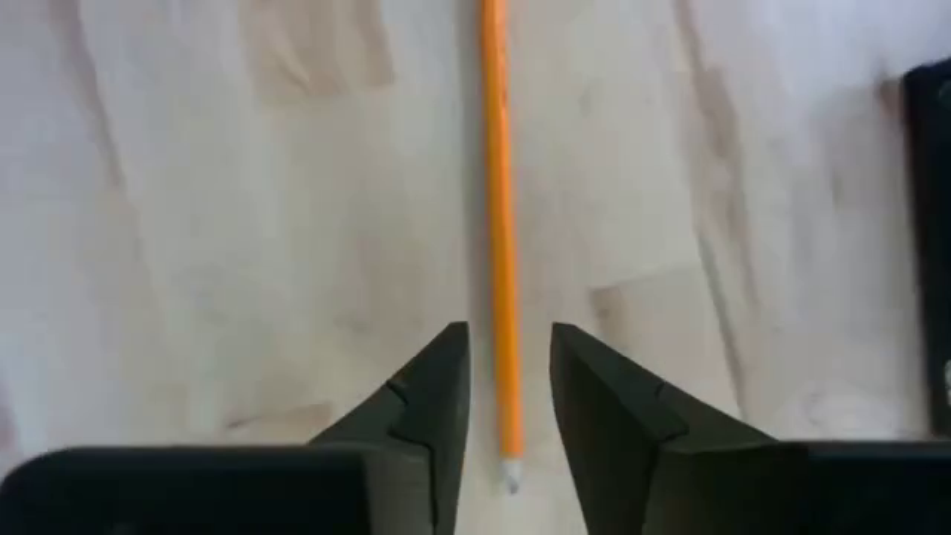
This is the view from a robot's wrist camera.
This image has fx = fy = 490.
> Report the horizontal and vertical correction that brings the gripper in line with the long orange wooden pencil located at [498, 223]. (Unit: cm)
The offset is 0.3 cm left and 1.5 cm up.
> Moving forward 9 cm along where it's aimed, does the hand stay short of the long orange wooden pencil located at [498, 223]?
Nope.
